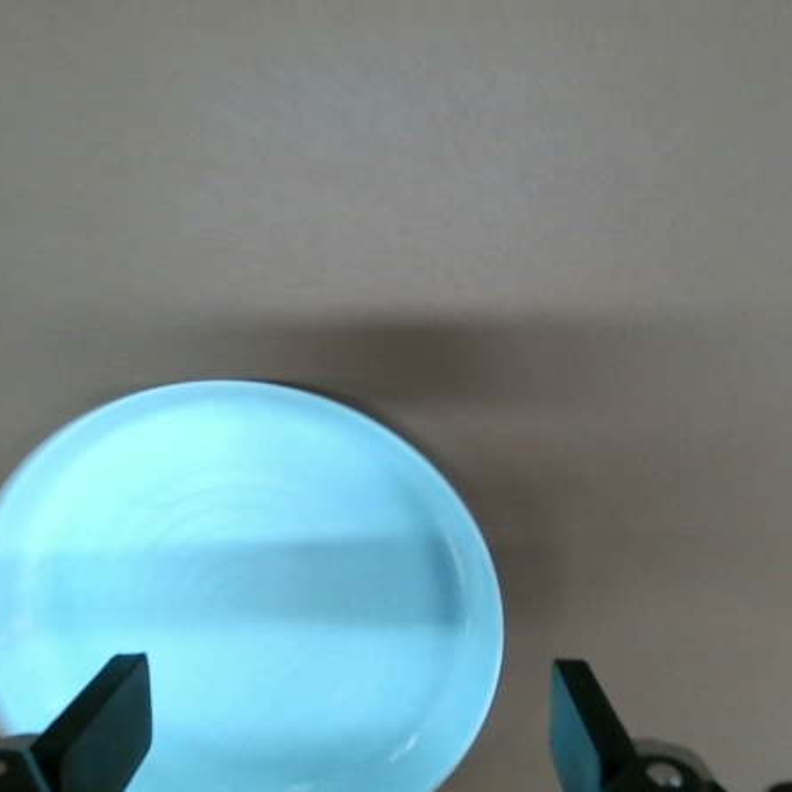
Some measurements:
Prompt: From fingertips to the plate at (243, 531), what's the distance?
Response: 94 mm.

